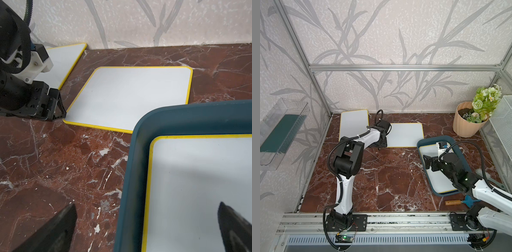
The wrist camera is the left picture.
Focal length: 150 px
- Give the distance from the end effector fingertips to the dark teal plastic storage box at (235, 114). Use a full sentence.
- The Euclidean distance from the gripper fingertips to the dark teal plastic storage box at (235, 114) is 20.4 cm.
